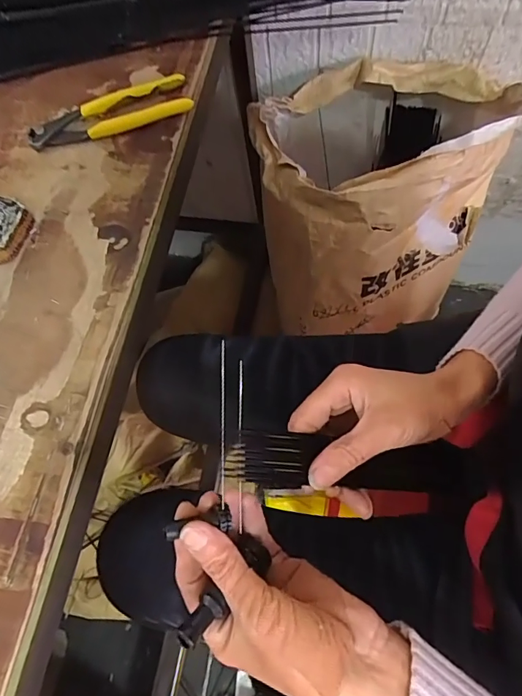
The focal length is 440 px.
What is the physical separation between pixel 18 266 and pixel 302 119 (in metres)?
0.515

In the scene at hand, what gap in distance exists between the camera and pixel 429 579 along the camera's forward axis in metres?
0.369

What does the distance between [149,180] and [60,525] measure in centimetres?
30.4

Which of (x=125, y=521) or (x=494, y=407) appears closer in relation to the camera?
(x=494, y=407)

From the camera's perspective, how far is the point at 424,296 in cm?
82.6

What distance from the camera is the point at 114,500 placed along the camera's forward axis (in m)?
1.015

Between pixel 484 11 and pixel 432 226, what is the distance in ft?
0.904

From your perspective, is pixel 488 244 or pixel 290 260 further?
pixel 488 244

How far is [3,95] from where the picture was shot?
48.1 cm

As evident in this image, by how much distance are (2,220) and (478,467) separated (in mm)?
477

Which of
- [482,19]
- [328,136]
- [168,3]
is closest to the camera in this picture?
[168,3]

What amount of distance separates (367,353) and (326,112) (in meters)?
0.450

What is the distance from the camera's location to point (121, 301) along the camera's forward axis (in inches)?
14.94

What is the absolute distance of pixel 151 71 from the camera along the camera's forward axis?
18.36 inches

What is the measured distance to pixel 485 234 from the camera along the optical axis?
3.128 feet

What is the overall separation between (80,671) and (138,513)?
12.46 inches

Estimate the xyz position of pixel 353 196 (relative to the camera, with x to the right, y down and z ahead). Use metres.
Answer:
(0.118, -0.192, 0.565)

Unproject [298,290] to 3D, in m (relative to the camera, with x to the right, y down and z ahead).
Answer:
(0.065, -0.100, 0.769)

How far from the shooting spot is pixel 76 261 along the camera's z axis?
0.398 m

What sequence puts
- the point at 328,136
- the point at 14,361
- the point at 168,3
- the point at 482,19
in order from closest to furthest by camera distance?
the point at 14,361, the point at 168,3, the point at 482,19, the point at 328,136

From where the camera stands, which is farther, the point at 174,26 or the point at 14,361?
the point at 174,26

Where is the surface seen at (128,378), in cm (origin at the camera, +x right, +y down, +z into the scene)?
(-32.6, 7.5, 108.9)

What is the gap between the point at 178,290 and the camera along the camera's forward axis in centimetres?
110.9
